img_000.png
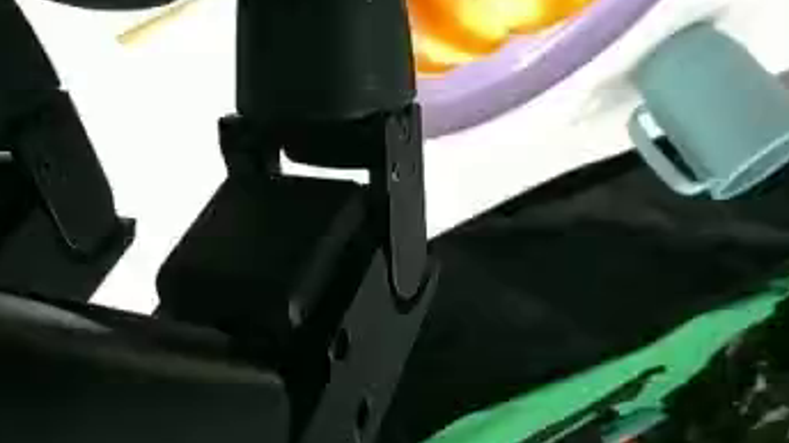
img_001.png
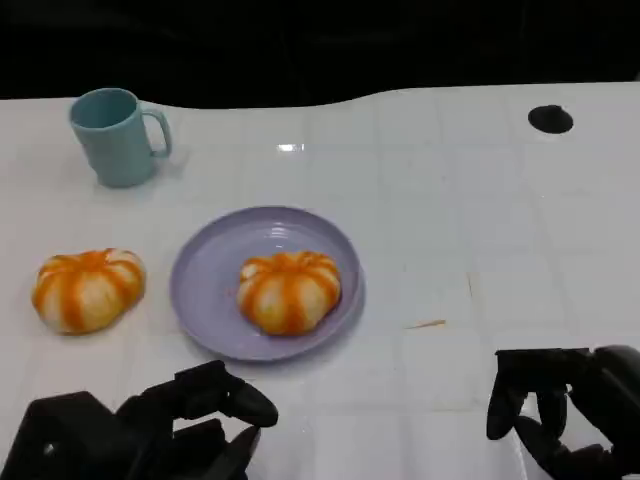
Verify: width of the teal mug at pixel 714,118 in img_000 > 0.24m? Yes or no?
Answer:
no
